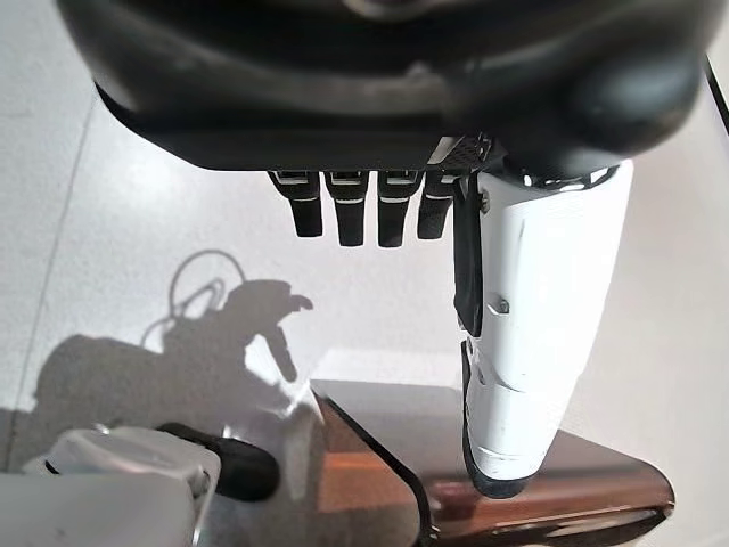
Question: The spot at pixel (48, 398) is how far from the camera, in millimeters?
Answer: approx. 497 millimeters

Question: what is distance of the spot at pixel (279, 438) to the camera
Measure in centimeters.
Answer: approx. 60.3 centimeters

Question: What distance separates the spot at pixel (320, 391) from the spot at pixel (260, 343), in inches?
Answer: approx. 5.1 inches

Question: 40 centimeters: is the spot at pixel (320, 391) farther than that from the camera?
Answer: yes

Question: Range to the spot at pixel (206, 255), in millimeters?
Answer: approx. 611 millimeters

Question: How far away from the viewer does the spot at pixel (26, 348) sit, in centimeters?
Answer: approx. 49.8 centimeters

